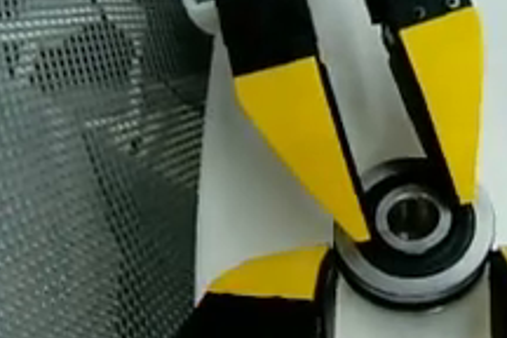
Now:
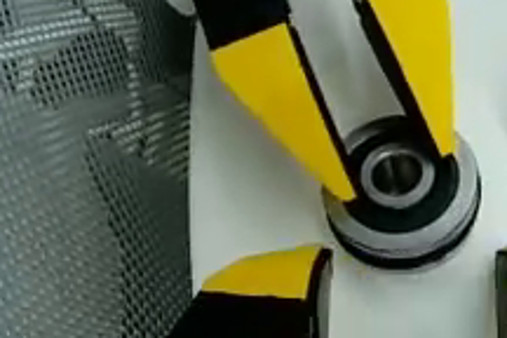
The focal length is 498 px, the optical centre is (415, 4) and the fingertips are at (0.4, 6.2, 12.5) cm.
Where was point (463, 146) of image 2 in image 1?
[483, 197]
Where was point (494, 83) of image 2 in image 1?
out of view
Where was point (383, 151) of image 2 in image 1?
[401, 193]
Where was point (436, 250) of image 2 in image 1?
[447, 296]
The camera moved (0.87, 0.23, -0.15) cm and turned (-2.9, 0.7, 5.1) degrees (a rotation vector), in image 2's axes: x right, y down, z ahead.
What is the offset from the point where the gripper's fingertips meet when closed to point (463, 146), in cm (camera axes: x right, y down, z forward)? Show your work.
In image 1: (483, 197)
Lens distortion: too large to triangulate
Depth by eye ≈ 13.1 cm
Right of the camera ≈ 1.3 cm
Down from the camera ≈ 3.9 cm
From the fingertips = (right, down, depth) − fingertips = (1.3, 3.9, 13.1) − (0.4, 6.2, 12.5) = (0.9, -2.3, 0.6) cm
Would the fingertips close on that exact spot? no
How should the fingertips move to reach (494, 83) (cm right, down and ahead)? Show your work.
In image 1: out of view, so can't triangulate
Depth by eye ≈ 16.8 cm
Right of the camera = (x − centre x) × depth ÷ focal length = (494 − 415) × 16.8 ÷ 498 = 2.7 cm
Down from the camera = (y − centre y) × depth ÷ focal length = (83 − 4) × 16.8 ÷ 498 = 2.7 cm
From the fingertips = (right, down, depth) − fingertips = (2.7, 2.7, 16.8) − (0.4, 6.2, 12.5) = (2.3, -3.5, 4.3) cm
Would the fingertips close on that exact spot? no
